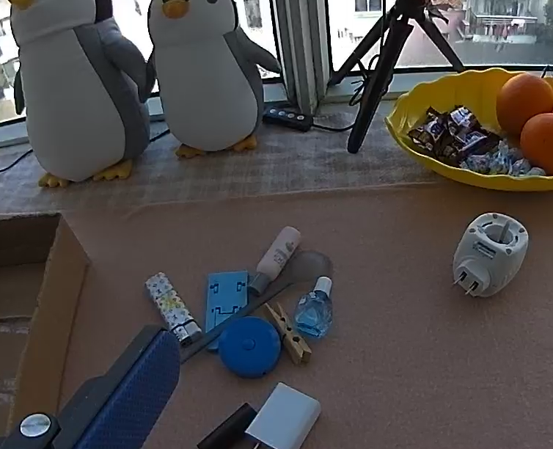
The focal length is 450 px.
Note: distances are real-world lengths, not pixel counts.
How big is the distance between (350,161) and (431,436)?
32.0 cm

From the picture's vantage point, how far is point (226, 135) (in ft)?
1.772

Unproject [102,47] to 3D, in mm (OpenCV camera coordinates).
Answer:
(-217, -203, 487)

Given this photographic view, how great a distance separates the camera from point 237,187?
51.5 cm

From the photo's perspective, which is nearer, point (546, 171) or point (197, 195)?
point (546, 171)

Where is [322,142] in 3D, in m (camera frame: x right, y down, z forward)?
(0.055, -0.099, 0.546)

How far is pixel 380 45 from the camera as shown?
464mm

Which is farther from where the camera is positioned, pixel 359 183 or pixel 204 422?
pixel 359 183

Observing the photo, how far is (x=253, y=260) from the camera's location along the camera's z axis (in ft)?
1.420

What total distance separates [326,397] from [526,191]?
27.4cm

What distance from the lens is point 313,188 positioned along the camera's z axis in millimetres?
491

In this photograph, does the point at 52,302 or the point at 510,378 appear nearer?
the point at 510,378

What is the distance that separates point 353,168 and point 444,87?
15.7cm

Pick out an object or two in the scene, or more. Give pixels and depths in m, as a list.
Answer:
- tripod (405, 9): 0.432 m
- white plug adapter (490, 254): 0.332 m
- patterned lighter (171, 306): 0.399 m
- black stick (224, 431): 0.307 m
- white charger plug (282, 422): 0.296 m
- blue round tape measure (248, 347): 0.351 m

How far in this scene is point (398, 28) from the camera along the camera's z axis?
0.444 meters

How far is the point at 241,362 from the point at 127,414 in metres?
0.264

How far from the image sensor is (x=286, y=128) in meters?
0.581

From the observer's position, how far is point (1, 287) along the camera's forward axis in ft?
1.492
